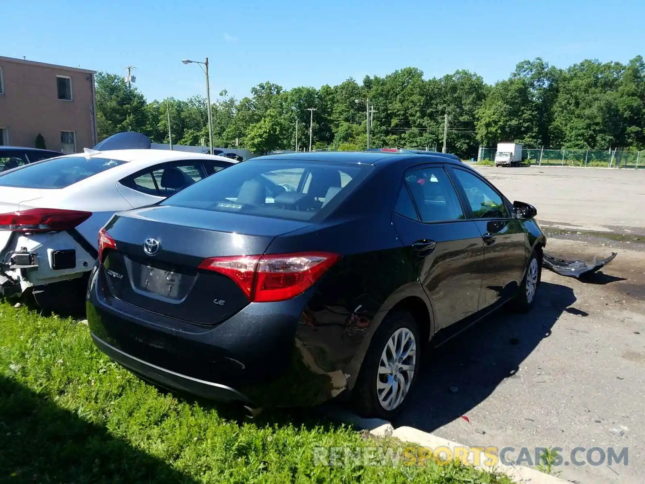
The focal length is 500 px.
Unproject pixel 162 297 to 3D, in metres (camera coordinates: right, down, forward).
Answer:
(-0.87, 0.30, 2.72)

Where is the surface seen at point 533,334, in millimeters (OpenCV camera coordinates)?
(2088, 913, 4980)

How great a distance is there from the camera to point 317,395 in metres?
2.66

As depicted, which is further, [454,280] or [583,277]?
[583,277]

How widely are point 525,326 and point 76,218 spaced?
14.5 feet

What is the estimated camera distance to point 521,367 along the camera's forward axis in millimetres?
4180

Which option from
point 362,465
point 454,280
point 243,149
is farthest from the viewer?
point 243,149

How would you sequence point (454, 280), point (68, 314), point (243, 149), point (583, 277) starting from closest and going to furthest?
point (454, 280) < point (68, 314) < point (583, 277) < point (243, 149)

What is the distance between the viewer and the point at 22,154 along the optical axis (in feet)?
28.7

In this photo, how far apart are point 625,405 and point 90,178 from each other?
4.84 metres

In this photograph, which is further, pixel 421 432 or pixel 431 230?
pixel 431 230

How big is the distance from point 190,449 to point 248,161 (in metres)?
2.23

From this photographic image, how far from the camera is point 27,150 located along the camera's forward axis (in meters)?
8.86

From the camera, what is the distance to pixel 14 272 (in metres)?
4.16

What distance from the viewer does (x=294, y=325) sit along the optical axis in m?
2.46

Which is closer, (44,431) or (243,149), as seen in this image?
(44,431)

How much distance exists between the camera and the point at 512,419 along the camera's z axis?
336 centimetres

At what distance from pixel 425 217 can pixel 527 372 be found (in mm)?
1665

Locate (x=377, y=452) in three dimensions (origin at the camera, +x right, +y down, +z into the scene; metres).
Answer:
(0.29, 1.11, 2.64)

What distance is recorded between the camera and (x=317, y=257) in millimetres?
2551

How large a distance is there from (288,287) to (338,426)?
994 mm

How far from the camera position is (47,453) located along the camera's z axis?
2.62 metres

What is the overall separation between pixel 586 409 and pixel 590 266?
3.98 m
